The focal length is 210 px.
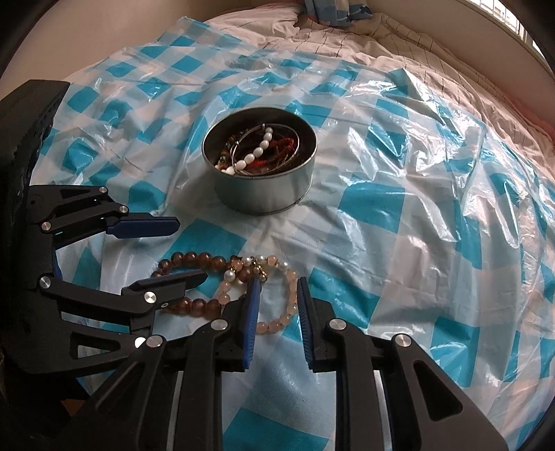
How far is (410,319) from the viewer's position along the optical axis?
130mm

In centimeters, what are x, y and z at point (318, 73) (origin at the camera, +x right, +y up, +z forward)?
(8.2, 33.0, 34.5)

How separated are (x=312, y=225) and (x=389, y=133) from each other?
0.592ft

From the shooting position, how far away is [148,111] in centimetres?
27.7

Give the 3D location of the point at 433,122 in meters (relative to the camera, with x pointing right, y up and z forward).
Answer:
(0.261, 0.186, 0.254)

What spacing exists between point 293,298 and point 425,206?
0.145m

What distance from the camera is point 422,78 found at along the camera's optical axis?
322 millimetres

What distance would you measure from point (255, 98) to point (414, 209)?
0.862 ft

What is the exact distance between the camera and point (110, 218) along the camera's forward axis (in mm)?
114

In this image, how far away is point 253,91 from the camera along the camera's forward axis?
29.0cm

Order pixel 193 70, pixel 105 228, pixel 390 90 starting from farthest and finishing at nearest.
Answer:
pixel 193 70
pixel 390 90
pixel 105 228

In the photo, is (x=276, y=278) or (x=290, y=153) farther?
(x=290, y=153)

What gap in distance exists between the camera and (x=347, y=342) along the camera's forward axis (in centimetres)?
6.6

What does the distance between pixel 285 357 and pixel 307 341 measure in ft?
0.168

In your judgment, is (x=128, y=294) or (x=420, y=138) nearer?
(x=128, y=294)

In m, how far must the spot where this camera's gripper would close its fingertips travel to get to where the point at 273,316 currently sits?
0.023

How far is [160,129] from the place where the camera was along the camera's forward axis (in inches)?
9.55

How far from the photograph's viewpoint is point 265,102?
26.1 centimetres

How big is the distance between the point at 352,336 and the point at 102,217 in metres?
0.161

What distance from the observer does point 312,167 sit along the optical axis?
6.71 inches

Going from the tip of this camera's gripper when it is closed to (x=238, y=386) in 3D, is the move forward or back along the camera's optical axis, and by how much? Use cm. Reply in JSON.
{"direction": "back", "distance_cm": 2.8}

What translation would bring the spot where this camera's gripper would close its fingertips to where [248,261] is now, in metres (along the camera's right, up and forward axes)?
(-0.023, 0.016, 0.024)

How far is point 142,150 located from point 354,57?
544 mm

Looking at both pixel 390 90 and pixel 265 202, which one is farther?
pixel 390 90

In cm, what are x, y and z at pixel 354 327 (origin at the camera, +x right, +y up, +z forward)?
(3.0, -3.7, 7.4)

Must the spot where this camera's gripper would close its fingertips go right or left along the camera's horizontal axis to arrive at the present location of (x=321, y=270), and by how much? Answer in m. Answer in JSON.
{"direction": "right", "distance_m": 0.030}

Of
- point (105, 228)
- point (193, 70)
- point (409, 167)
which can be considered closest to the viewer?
point (105, 228)
